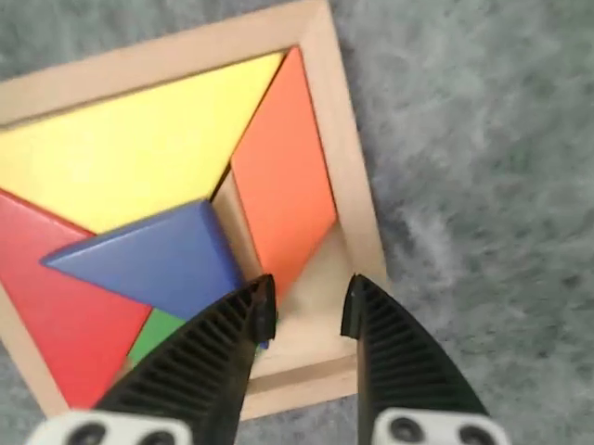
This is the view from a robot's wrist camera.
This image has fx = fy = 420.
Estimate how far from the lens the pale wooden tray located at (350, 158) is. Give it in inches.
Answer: 5in
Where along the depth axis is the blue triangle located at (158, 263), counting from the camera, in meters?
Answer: 0.13m
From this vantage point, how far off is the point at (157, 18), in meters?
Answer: 0.12m
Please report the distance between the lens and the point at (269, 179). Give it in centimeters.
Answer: 12cm
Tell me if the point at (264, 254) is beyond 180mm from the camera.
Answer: no
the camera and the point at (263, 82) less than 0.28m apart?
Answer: yes
